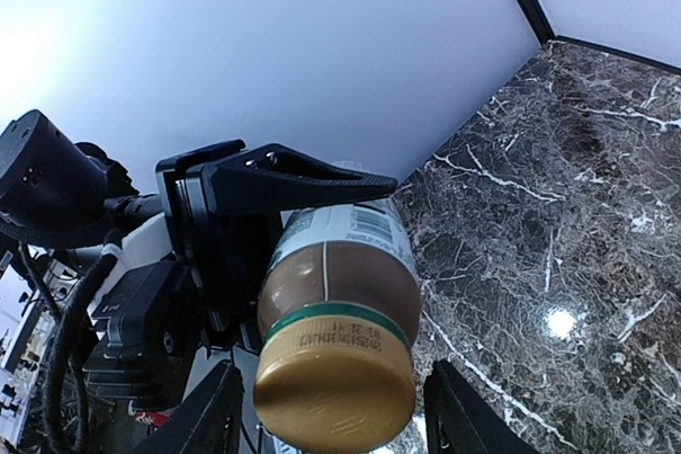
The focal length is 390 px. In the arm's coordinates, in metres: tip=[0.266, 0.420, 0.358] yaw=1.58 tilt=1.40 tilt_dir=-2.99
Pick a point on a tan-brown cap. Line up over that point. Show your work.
Tan-brown cap: pixel (335, 381)
Spot straight below the gripper: (335, 380)
Gap right in the image: about 0.012 m
Gap up in the image: about -0.008 m
Image right, in the arm's axes = (cos(yaw), sin(yaw)) = (cos(1.58), sin(1.58)) = (-0.009, 1.000)
Image up, in the arm's axes = (-sin(yaw), cos(yaw)) = (-1.000, -0.009)
Move = gap right * image right + gap up * image up = 0.012 * (-0.009, 1.000) + (-0.008) * (-1.000, -0.009) = (0.008, 0.012) m
New position = tip + move = (0.266, 0.420) + (0.008, 0.012) = (0.274, 0.432) m
Length of the move = sqrt(0.008^2 + 0.012^2) = 0.014 m
Lined up before the move (within 0.02 m)? 0.014 < 0.02, so yes
